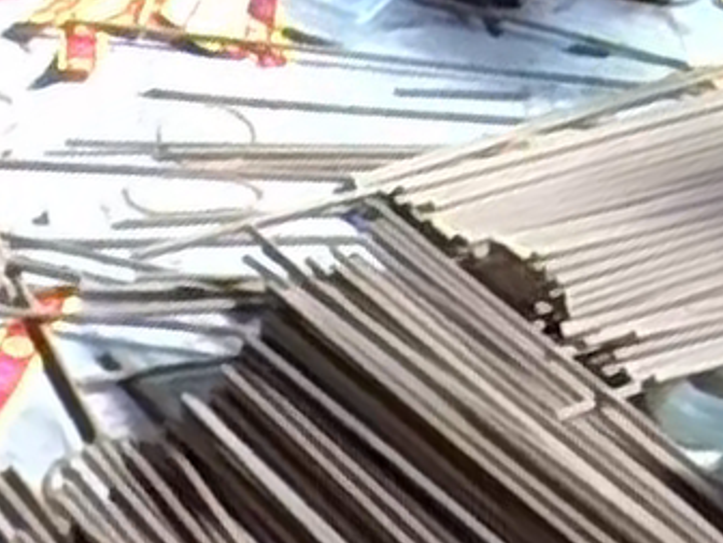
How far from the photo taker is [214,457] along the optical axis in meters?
0.509

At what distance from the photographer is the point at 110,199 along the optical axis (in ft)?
2.042

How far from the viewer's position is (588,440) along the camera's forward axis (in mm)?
508

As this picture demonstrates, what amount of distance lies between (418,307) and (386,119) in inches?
6.18

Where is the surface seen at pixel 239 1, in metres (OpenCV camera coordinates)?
(-0.056, -0.125, 0.733)

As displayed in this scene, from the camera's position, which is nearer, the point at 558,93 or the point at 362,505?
the point at 362,505

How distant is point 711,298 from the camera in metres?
0.576

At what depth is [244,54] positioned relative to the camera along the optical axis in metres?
0.707

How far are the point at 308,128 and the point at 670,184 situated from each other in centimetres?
15.3

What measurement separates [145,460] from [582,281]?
16.7cm

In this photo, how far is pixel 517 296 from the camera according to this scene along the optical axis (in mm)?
563

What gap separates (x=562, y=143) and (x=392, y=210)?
98 mm

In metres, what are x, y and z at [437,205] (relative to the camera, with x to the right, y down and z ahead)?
(0.030, -0.026, 0.616)

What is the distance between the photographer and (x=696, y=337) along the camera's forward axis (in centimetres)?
55.8

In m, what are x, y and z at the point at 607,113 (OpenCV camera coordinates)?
(0.108, -0.070, 0.698)

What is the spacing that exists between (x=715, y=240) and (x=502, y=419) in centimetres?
14.5

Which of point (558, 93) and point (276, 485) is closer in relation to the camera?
point (276, 485)

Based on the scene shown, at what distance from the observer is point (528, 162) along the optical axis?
0.649m

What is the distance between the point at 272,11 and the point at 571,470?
317 millimetres

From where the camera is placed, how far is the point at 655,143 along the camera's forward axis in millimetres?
673
